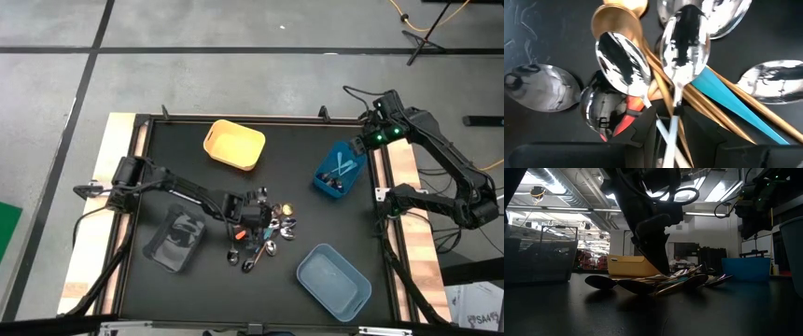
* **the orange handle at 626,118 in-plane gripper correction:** left 0.03 m, then down 0.01 m
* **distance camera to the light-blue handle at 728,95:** 0.11 m
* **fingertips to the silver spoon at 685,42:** 0.05 m
